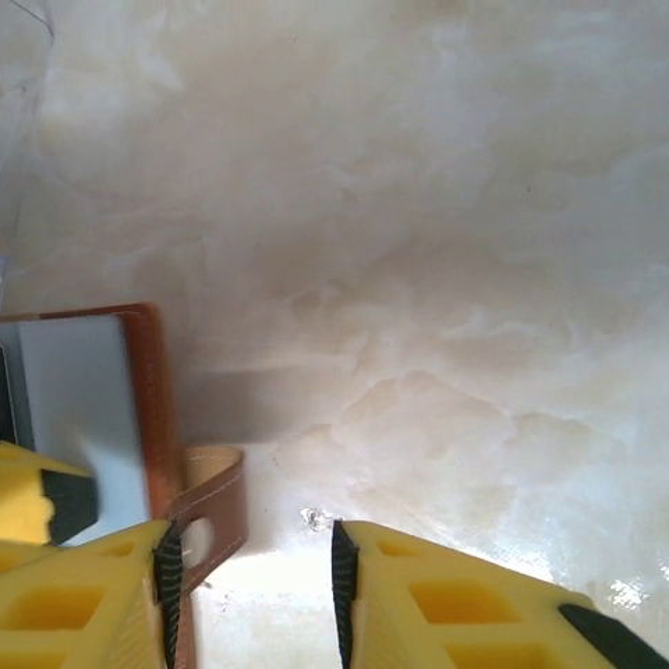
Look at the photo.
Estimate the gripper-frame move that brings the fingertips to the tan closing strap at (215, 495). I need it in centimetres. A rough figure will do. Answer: 1 to the left, 4 down and 5 forward
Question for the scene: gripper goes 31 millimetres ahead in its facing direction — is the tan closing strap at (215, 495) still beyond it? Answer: Yep.
